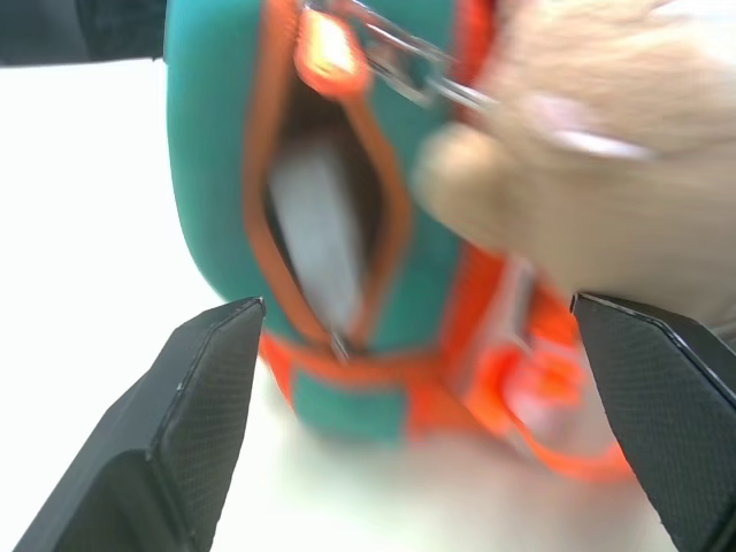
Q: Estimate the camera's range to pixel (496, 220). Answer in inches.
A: 4.0 in from the camera.
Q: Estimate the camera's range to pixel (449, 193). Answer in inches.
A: 4.1 in from the camera.
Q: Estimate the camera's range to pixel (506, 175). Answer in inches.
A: 3.8 in from the camera.
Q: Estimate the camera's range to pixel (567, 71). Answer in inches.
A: 3.3 in from the camera.
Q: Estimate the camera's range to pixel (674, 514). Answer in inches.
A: 2.7 in from the camera.
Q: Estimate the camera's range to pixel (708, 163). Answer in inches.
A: 2.9 in from the camera.
